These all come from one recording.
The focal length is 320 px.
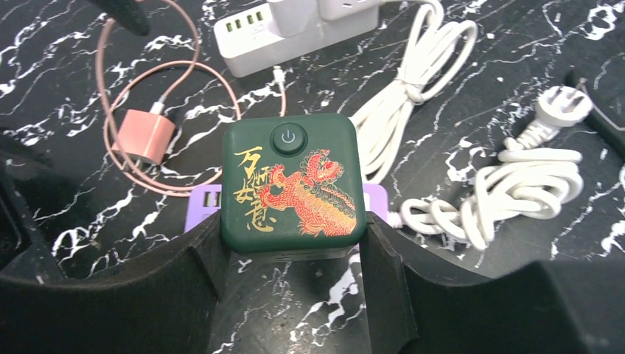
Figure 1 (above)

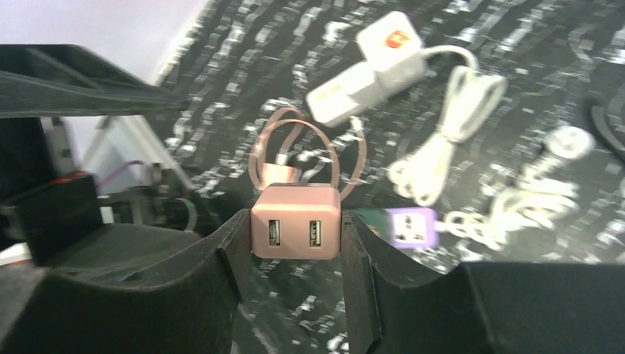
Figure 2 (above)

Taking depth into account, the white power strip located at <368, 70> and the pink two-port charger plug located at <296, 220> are 29.3 centimeters apart.
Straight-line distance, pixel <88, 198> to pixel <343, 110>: 31.4 centimeters.
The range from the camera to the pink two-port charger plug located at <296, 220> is 14.0 centimeters.
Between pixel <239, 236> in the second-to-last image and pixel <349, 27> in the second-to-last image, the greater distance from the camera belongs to pixel <349, 27> in the second-to-last image.
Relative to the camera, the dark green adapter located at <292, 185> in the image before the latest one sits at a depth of 12.4 centimeters.
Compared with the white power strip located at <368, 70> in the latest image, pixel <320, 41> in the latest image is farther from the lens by 11.1 centimeters.
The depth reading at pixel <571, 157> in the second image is 32.3 centimeters.
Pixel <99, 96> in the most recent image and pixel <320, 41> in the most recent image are 40.4 centimeters apart.
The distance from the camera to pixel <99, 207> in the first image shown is 30.2 centimeters.
